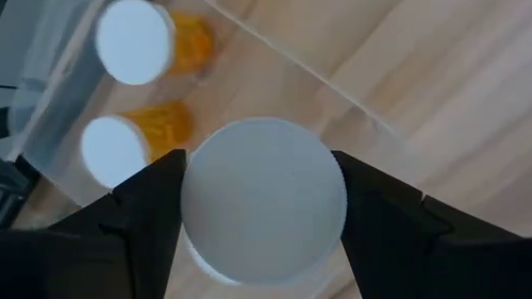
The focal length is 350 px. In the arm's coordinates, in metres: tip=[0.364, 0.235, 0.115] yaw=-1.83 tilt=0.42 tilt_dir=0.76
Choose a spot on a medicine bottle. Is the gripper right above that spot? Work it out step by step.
Medicine bottle: at (261, 195)
Where the gripper would land: (260, 170)
Error right in the image ≈ 0.006 m
Error up in the image ≈ 0.001 m
Image right, in the arm's axes = (cos(yaw), sin(yaw)) = (cos(-1.83), sin(-1.83)) = (-0.256, -0.967)
Image up, in the arm's axes = (-sin(yaw), cos(yaw)) = (0.967, -0.256)
Move = error right × image right + error up × image up = 0.006 × (-0.256, -0.967) + 0.001 × (0.967, -0.256) = (-0.001, -0.006) m
Goal = tip + move = (0.364, 0.235) + (-0.001, -0.006) = (0.363, 0.229) m
Distance to move = √((-0.001)² + (-0.006)²) = 0.006 m
Lined up (within 0.02 m)? 0.006 < 0.02, so yes
